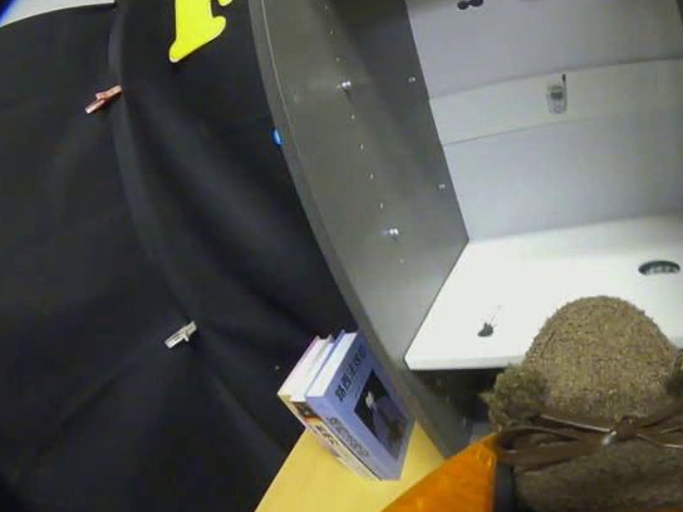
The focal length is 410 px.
From the lens, point (231, 234) is about 34.1 inches away.
The shoe cabinet at pixel (365, 168) appears at a camera distance of 14.1 inches.
From the camera's viewpoint, the farther of point (274, 363) and point (468, 505) is point (274, 363).
In camera coordinates, point (281, 368) has a depth of 38.8 inches.
Between point (300, 363) and point (210, 438), the one that lies farther from the camera is point (210, 438).
The camera depth at point (205, 241) is 35.5 inches.
